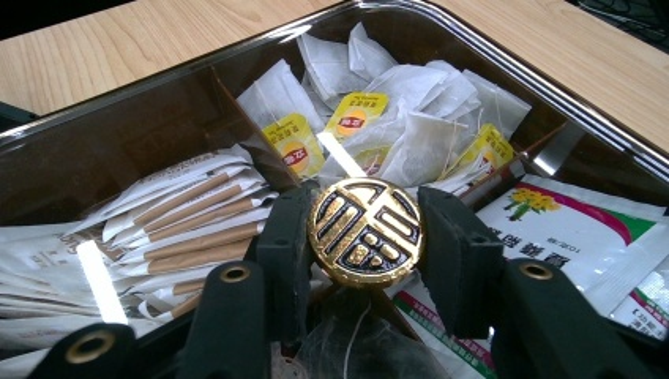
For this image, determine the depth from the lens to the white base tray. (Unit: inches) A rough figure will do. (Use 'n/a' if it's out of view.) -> n/a
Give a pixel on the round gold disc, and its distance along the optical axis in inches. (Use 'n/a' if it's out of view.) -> (366, 221), 4 in
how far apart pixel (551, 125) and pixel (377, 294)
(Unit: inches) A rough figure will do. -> 5
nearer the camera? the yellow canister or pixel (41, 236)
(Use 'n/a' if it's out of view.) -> n/a
